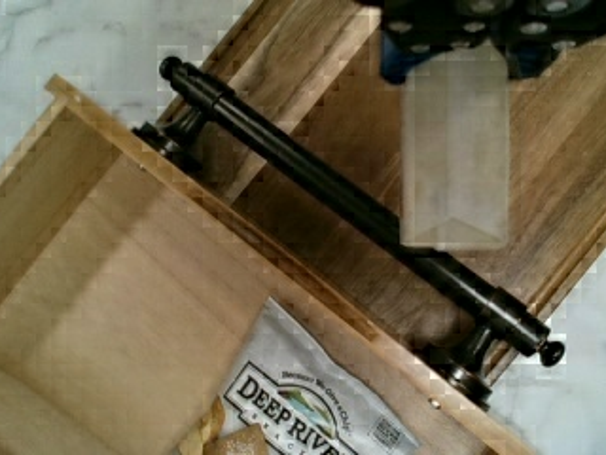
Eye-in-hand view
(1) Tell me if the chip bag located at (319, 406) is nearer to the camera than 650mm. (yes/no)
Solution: yes
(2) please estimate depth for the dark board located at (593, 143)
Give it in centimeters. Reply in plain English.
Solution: The range from the camera to the dark board located at (593, 143) is 39.6cm.
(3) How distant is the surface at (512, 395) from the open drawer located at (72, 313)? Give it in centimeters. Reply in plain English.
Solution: Measured point to point, the open drawer located at (72, 313) and the surface at (512, 395) are 31.9cm apart.
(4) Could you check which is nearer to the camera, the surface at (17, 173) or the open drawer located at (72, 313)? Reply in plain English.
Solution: Out of the surface at (17, 173) and the open drawer located at (72, 313), closest to the camera is the surface at (17, 173).
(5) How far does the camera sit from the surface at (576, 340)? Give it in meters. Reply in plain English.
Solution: Looking through the camera, the surface at (576, 340) is about 0.394m away.
